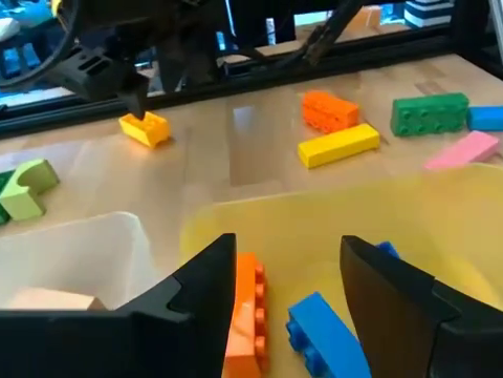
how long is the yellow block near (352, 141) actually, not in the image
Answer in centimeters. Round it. I'd put the yellow block near (352, 141) at 8 centimeters.
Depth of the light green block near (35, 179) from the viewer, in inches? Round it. It's about 14 inches away.
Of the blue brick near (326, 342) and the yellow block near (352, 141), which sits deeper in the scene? The yellow block, by depth.
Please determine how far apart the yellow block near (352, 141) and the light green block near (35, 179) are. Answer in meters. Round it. I get 0.33 meters.
